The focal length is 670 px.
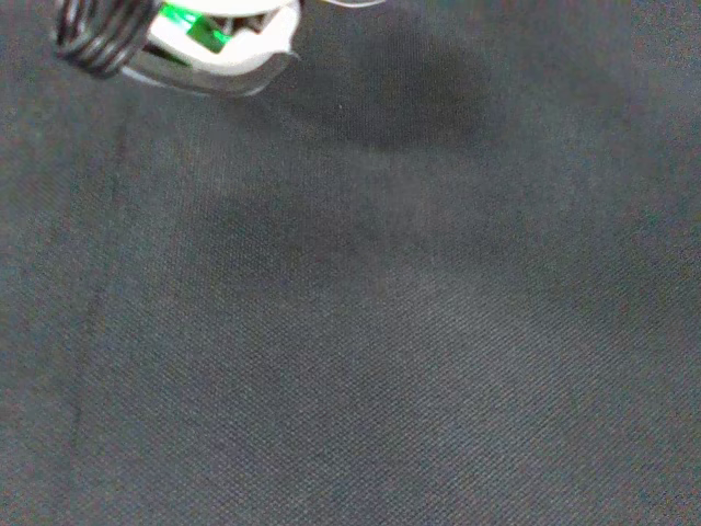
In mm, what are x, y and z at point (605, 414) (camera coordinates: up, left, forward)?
(-32, -53, 142)

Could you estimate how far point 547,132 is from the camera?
6.83 inches

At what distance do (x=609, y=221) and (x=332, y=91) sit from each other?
0.075 metres

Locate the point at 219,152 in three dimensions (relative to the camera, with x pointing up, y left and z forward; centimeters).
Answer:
(2.5, 3.0, 15.0)

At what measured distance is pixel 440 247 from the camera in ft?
0.497

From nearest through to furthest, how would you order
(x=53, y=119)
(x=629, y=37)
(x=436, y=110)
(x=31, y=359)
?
(x=31, y=359) < (x=53, y=119) < (x=436, y=110) < (x=629, y=37)

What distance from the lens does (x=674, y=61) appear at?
0.196 meters

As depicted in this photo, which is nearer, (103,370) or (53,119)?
(103,370)

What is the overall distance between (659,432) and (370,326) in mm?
65

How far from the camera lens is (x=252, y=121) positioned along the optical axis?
6.13 inches

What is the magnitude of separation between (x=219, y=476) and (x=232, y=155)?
6.9cm

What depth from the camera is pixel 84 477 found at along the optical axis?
0.116 metres

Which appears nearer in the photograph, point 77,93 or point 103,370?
point 103,370

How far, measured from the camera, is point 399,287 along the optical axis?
0.145 m

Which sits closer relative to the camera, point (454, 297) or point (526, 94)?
point (454, 297)

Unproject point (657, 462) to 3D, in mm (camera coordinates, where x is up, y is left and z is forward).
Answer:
(-41, -63, 140)

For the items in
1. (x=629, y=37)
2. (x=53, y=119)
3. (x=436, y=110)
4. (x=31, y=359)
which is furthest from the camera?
(x=629, y=37)

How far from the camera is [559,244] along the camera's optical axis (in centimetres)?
15.9

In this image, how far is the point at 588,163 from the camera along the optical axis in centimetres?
17.2

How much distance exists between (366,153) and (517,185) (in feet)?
0.125

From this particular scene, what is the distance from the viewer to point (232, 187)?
0.147 meters

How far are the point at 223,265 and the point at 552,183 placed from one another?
0.084 meters

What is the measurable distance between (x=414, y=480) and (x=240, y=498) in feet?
0.107
